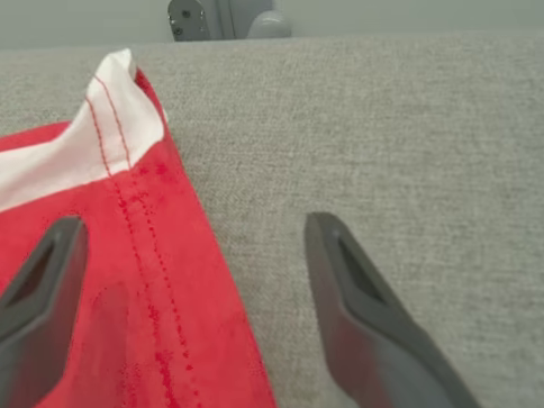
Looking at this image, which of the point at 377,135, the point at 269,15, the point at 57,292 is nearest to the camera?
the point at 57,292

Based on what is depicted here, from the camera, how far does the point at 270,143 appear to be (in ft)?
0.537

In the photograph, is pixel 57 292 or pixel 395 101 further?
pixel 395 101

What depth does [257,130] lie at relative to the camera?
169 millimetres

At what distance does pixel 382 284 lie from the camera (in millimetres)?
92

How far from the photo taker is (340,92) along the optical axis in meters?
0.182

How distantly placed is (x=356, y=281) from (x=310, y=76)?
114 mm

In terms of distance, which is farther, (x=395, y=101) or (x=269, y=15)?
(x=269, y=15)

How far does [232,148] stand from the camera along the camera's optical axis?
0.163 m

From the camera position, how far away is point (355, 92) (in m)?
0.181

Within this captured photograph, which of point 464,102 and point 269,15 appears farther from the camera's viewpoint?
point 269,15

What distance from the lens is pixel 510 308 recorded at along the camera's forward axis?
0.389ft

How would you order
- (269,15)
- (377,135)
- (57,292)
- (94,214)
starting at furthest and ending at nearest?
(269,15) → (377,135) → (94,214) → (57,292)

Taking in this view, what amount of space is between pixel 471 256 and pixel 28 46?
22.46 inches

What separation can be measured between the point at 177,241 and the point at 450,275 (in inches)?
2.30

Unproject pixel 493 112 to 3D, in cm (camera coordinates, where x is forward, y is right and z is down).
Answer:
(16.6, 6.1, -2.6)

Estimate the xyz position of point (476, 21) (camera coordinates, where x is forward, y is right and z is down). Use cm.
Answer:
(51.3, 17.5, -15.9)

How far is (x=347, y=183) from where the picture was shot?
14.7 cm

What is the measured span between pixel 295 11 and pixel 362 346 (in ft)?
1.612

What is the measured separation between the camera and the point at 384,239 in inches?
5.24

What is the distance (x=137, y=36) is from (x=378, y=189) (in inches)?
18.58

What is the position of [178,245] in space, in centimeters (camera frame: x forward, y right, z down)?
(12.5, -2.1, 0.9)

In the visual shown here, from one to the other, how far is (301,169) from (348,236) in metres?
0.055
